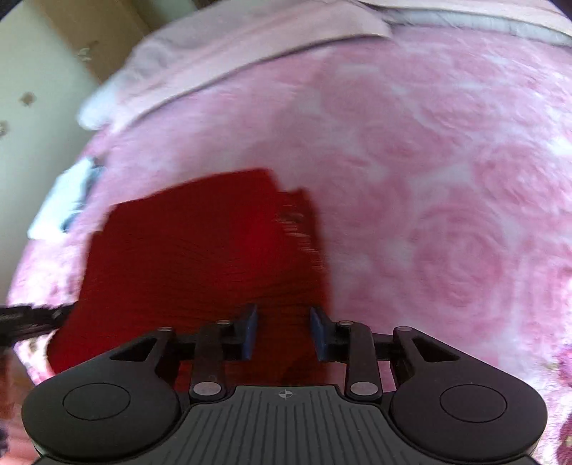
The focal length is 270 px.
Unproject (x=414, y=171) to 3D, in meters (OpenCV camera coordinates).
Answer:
(0.121, -0.074, 0.224)

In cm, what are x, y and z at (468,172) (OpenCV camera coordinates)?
(17.2, -7.2, 20.1)

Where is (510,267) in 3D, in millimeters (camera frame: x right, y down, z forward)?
(173, 14, 150)

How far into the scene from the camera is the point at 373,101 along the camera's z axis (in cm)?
29.4

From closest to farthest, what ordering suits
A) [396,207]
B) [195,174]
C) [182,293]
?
[182,293]
[396,207]
[195,174]

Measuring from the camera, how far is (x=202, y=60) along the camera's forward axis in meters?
0.465

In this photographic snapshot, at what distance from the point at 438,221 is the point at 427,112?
158 mm

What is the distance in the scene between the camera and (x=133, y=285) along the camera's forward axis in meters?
0.151

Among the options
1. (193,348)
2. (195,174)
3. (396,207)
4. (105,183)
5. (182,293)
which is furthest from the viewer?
(105,183)

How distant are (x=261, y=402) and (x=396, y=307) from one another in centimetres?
15.1

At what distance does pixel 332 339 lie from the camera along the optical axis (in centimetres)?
10.0

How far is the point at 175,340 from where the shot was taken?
0.269 feet

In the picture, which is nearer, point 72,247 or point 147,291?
point 147,291

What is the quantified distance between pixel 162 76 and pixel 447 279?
69.2 centimetres

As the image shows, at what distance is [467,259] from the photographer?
170 mm

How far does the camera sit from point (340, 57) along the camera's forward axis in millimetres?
375

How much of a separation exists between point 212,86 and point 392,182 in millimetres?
510

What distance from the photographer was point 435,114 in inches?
9.78

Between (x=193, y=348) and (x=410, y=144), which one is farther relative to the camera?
(x=410, y=144)

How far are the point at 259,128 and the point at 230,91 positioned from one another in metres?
0.191

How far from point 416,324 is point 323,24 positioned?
0.488 meters

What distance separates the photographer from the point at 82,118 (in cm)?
70.9
